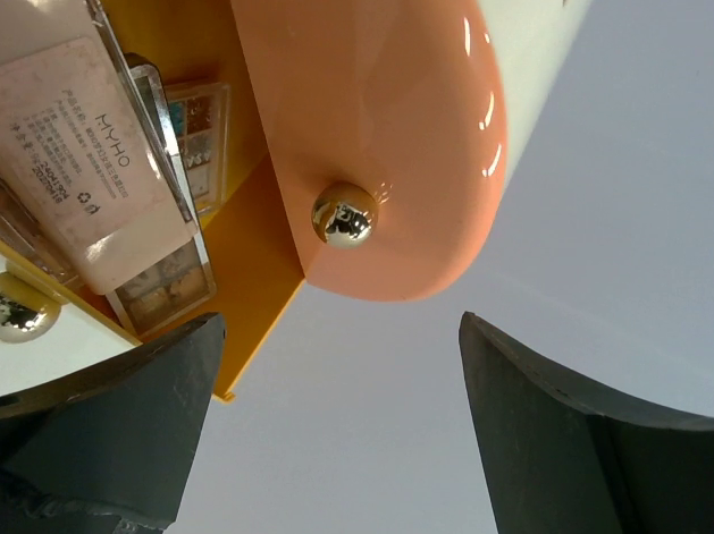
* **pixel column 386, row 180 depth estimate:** 14.1 centimeters
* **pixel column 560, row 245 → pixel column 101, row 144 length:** 43.9 centimeters
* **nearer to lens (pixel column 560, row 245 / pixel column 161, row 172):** pixel column 161, row 172
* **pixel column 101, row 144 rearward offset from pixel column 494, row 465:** 2.3 centimeters
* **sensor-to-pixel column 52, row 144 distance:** 12.4 centimeters
